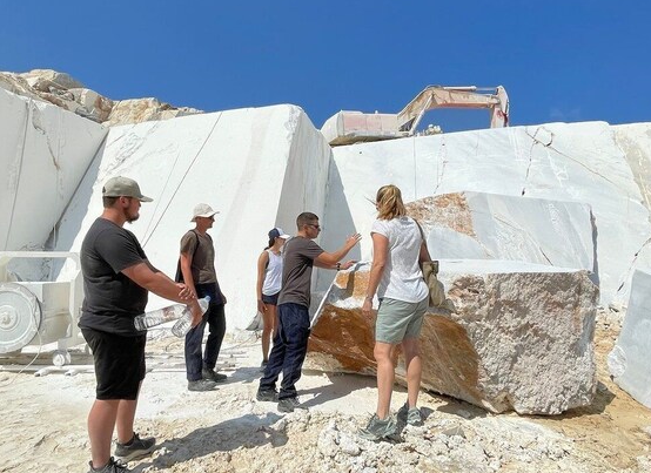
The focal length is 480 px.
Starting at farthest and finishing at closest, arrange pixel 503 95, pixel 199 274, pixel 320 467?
pixel 503 95 → pixel 199 274 → pixel 320 467

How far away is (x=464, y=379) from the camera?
3115 mm

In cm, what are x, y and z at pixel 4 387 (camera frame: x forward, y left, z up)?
(368, 249, -118)

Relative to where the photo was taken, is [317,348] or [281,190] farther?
[281,190]

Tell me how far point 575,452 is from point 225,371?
269cm

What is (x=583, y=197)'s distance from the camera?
26.4 ft

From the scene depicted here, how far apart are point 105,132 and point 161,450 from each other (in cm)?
682

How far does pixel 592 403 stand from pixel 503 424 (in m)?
0.99

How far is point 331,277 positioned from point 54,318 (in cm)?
400

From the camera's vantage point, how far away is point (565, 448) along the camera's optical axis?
2678mm

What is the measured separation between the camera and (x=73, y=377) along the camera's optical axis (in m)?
3.91

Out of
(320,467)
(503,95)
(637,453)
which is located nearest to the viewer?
(320,467)

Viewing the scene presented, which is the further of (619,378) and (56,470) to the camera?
(619,378)

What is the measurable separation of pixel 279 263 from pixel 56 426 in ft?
6.29

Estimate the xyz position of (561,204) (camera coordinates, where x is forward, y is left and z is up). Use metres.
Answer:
(6.56, -3.21, 0.43)

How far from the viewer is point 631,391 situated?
11.8 feet

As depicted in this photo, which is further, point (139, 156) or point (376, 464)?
point (139, 156)

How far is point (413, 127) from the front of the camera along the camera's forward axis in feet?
41.7

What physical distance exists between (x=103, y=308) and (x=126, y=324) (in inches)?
4.8

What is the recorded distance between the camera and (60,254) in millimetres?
4296

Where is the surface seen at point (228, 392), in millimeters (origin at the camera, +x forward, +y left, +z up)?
(3461, 704, -1136)

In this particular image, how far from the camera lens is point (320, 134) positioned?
8.39 m

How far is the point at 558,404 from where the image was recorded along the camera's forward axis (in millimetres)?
3134
